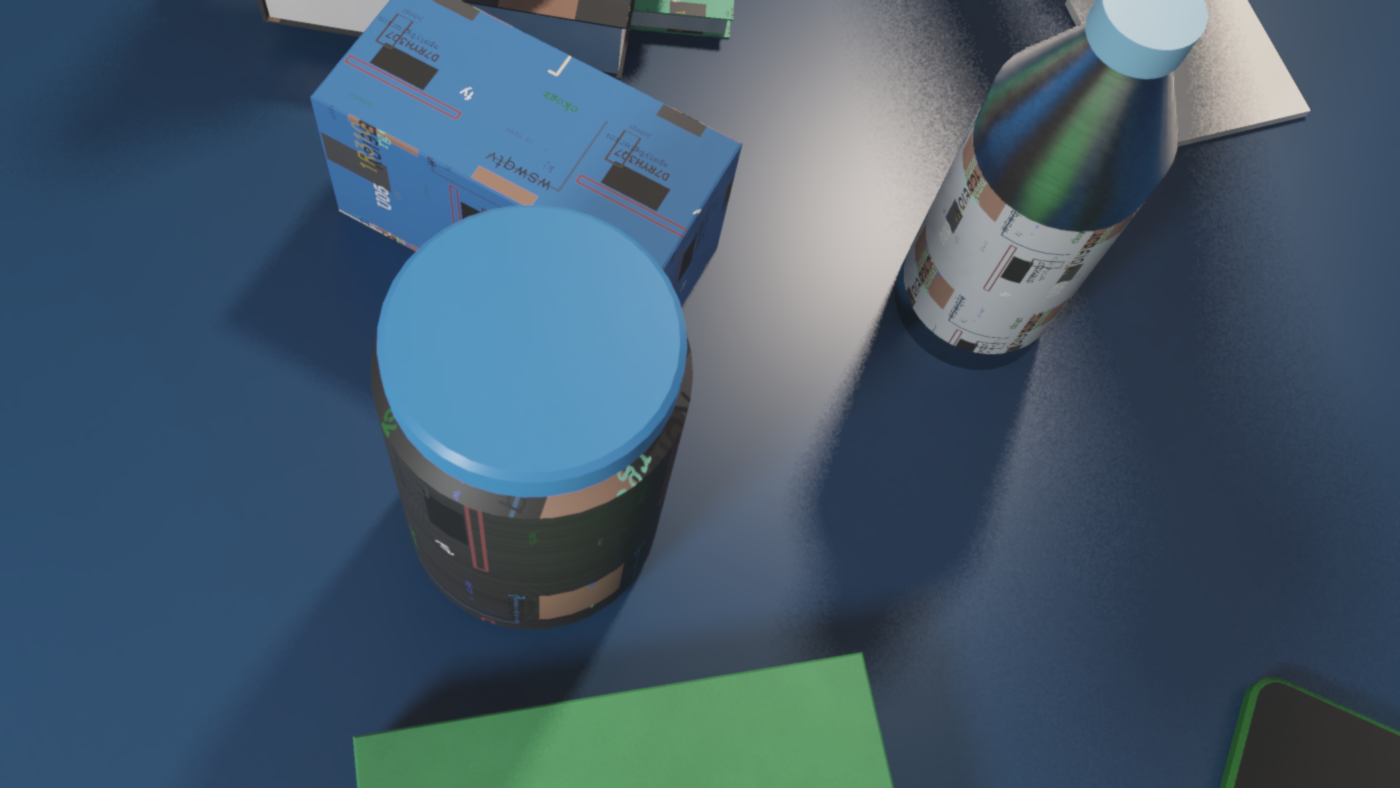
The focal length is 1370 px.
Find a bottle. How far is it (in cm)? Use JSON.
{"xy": [1046, 181], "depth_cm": 41.5}
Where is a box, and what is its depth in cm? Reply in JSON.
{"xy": [513, 137], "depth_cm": 46.0}
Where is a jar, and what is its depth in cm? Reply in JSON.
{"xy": [532, 409], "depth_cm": 34.5}
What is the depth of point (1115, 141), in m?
0.40
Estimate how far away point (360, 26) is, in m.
0.54
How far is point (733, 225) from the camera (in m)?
0.54
